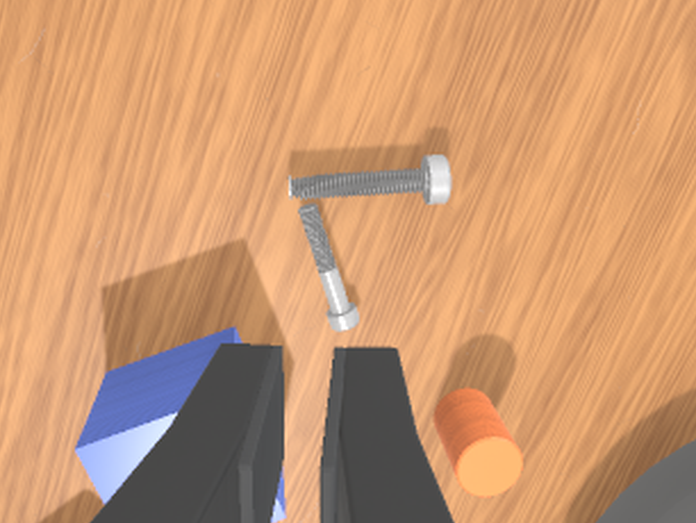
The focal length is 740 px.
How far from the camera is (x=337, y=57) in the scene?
27.4 cm

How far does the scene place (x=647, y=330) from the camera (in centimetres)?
33.0

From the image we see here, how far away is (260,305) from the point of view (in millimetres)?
304

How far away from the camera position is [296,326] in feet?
1.013

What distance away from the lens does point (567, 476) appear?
0.351 meters

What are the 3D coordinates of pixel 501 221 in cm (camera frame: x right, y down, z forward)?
(6.4, -1.7, 30.4)

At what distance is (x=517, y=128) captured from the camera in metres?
0.292

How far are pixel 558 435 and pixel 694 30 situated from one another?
0.187m

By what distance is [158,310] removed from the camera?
0.982 feet

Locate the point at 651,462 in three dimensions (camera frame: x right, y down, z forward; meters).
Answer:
(0.147, 0.097, 0.354)

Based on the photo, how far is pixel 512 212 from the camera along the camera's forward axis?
0.995 ft
